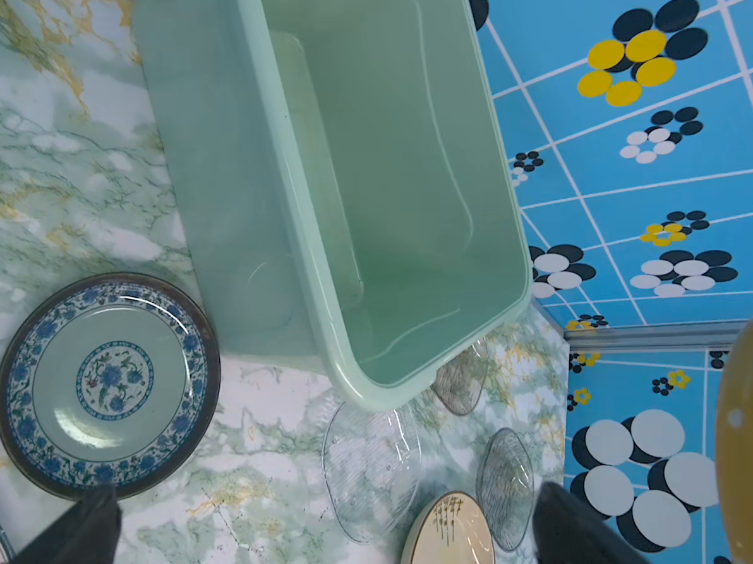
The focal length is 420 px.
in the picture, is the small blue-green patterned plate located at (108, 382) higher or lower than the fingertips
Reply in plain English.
The small blue-green patterned plate located at (108, 382) is higher in the picture.
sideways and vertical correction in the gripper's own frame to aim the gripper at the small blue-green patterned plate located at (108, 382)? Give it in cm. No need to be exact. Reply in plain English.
Shift 16 centimetres left and 13 centimetres down.
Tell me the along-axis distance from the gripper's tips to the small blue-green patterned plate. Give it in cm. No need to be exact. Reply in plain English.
19 centimetres.
